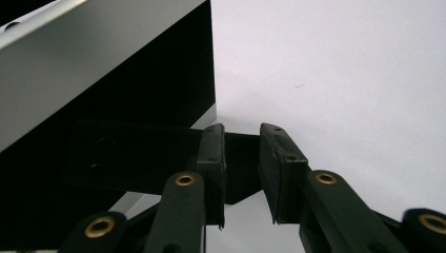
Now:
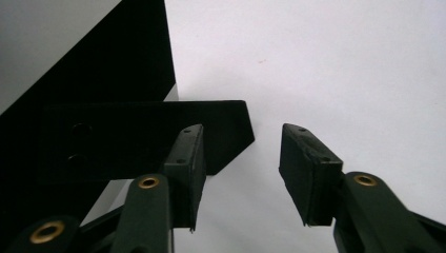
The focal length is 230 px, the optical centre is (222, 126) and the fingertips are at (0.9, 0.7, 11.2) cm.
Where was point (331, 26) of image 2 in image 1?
[377, 53]
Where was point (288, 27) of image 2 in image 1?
[330, 52]
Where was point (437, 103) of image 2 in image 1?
out of view
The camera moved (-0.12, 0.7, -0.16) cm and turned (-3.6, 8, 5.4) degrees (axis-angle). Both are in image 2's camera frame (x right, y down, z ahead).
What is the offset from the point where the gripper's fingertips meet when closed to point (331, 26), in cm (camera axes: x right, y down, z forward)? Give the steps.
Match in image 1: (377, 53)
Lens distortion: small
With the camera's turn undone = (377, 53) rotated by (3.6, -8, -5.4) degrees = (329, 31)
Disparity in y = 31 − 26 = 5 px, too small to triangulate
Depth by eye ≈ 26.3 cm
Right of the camera ≈ 12.6 cm
Down from the camera ≈ -11.5 cm
From the fingertips = (right, down, depth) − fingertips = (12.6, -11.5, 26.3) − (0.9, 0.7, 11.2) = (11.7, -12.2, 15.1) cm
Between the fingers? no
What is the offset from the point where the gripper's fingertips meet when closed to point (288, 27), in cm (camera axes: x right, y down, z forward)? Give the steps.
Match in image 1: (330, 52)
Lens distortion: small
With the camera's turn undone = (330, 52) rotated by (3.6, -8, -5.4) degrees = (287, 32)
Disparity in y = 32 − 27 = 5 px, too small to triangulate
Depth by eye ≈ 27.2 cm
Right of the camera = (x − centre x) × depth ÷ focal length = (288 − 222) × 27.2 ÷ 230 = 7.8 cm
Down from the camera = (y − centre y) × depth ÷ focal length = (27 − 126) × 27.2 ÷ 230 = -11.7 cm
From the fingertips = (right, down, depth) − fingertips = (7.8, -11.7, 27.2) − (0.9, 0.7, 11.2) = (6.9, -12.4, 16.0) cm
Between the fingers? no
